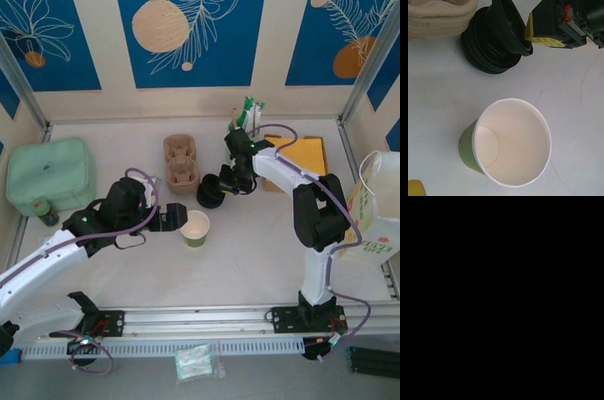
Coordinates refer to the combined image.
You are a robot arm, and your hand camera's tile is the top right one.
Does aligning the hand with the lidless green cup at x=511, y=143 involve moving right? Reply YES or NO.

NO

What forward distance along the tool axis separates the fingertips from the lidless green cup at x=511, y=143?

roughly 161 millimetres

